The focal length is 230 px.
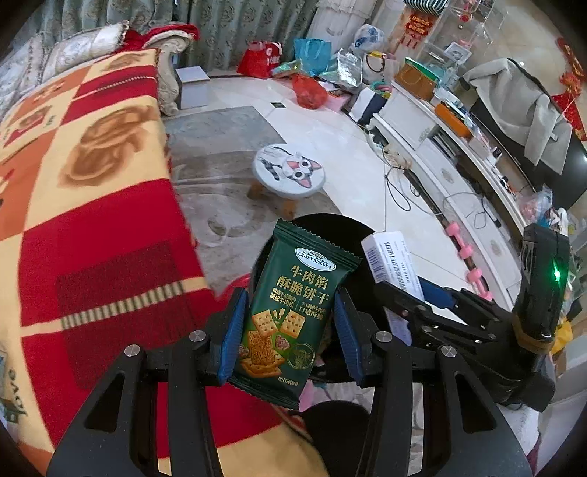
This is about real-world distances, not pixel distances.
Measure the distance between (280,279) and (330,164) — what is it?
1.14m

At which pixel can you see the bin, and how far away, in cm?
(351, 234), 30.3 cm

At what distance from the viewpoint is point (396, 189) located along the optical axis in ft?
3.98

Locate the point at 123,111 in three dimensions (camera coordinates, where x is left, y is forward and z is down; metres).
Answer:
(0.298, 0.267, -0.225)

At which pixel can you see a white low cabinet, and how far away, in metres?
(442, 159), 1.123 metres

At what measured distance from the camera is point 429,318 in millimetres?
124

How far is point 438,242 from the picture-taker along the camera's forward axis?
1103 millimetres

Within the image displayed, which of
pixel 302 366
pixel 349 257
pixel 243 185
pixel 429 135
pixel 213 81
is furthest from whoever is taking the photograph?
pixel 213 81

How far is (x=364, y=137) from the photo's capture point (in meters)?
1.45

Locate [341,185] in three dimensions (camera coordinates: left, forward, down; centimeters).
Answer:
(-23.7, 108.2, -25.9)

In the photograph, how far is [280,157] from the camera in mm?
790

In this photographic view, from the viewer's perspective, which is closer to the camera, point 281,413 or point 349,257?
point 349,257

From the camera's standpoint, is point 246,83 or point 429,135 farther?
point 246,83

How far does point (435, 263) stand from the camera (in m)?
1.01

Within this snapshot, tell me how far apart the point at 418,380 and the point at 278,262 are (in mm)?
83

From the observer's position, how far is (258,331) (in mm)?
99

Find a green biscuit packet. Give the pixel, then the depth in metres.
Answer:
(293, 312), 0.103 metres

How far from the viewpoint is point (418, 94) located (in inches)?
40.90

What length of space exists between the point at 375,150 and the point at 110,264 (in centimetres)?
154.0

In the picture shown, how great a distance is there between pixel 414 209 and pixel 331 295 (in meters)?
1.29
